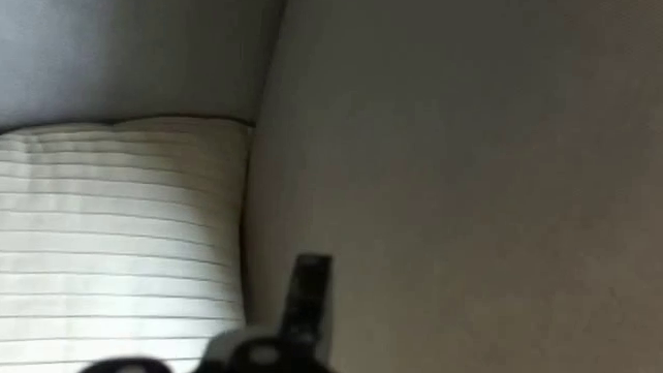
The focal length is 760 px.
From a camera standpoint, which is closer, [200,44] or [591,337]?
[591,337]

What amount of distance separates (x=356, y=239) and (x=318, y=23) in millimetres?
127

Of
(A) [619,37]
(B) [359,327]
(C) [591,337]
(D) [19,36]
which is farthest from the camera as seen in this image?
(D) [19,36]

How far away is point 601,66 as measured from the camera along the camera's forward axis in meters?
0.283

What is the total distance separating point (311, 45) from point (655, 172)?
0.223 meters

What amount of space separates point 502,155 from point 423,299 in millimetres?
87

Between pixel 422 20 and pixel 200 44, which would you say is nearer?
pixel 422 20

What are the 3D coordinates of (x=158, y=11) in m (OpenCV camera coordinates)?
(-0.109, -0.111, 0.496)

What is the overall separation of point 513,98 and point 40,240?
27.7 cm

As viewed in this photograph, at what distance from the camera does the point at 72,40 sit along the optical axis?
49.2 cm

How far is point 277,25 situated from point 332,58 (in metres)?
0.120

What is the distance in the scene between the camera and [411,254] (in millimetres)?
370

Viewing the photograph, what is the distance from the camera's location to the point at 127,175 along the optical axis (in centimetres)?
47.2

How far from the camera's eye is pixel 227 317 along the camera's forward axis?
1.538ft

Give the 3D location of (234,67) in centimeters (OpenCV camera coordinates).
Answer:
(-6.5, -8.1, 53.0)

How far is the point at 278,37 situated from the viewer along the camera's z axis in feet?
1.722

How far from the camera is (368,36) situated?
387 millimetres

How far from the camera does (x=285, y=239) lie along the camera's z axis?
1.471 feet

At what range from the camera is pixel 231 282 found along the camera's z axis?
47.7cm

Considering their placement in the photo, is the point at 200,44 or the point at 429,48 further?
the point at 200,44

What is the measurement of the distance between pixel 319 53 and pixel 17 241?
0.199 m

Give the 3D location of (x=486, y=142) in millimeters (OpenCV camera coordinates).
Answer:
(68, -19, 328)

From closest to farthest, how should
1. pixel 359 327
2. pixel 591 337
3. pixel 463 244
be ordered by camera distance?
pixel 591 337
pixel 463 244
pixel 359 327
